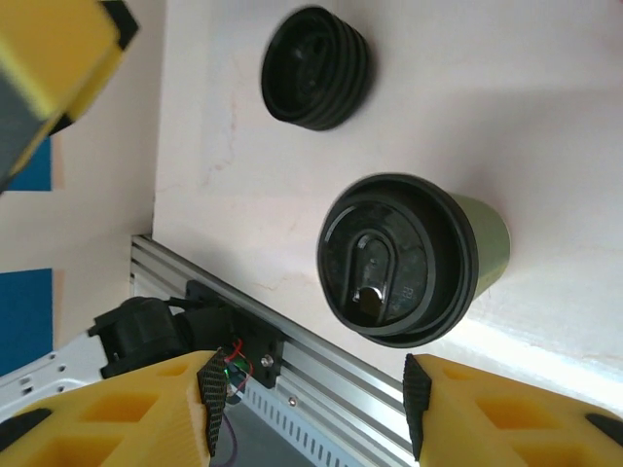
tool tip to the black lid at (399, 255), distance please
I'd put it at 0.095m.
